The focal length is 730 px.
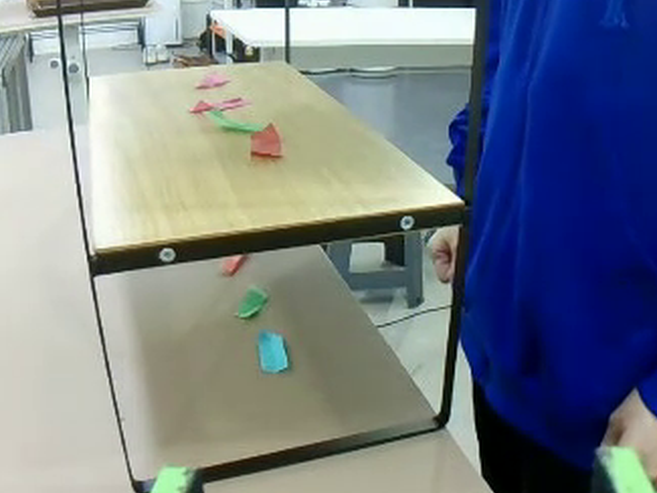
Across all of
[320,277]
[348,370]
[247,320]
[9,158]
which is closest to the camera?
[348,370]

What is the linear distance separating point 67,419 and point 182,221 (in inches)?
7.70

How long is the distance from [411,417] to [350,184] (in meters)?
0.17

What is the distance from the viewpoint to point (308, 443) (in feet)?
1.48

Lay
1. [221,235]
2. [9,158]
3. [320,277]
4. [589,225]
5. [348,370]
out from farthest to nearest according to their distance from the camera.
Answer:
[9,158], [320,277], [348,370], [589,225], [221,235]

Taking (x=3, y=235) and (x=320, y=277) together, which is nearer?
(x=320, y=277)

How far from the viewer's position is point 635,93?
16.63 inches

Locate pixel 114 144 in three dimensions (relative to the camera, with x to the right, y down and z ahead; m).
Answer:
(-0.150, -0.072, 0.492)

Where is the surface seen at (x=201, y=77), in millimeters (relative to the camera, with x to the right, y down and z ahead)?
(-121, -159, 670)

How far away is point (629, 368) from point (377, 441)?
0.21 metres

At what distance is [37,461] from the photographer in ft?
1.42

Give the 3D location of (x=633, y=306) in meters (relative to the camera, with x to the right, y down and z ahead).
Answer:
(0.219, 0.042, 0.491)

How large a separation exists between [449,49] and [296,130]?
58.25 inches

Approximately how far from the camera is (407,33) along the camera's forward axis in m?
1.97

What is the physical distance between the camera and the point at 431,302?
2.42 metres

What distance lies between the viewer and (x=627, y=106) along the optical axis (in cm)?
43.0

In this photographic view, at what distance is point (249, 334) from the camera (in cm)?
58.1

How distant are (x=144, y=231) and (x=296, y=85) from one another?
12.29 inches

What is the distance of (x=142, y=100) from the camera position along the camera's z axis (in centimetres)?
59.8

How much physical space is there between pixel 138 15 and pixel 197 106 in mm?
1862

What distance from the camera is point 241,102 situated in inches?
23.17

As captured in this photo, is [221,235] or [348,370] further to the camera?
[348,370]

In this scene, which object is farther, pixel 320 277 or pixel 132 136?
pixel 320 277
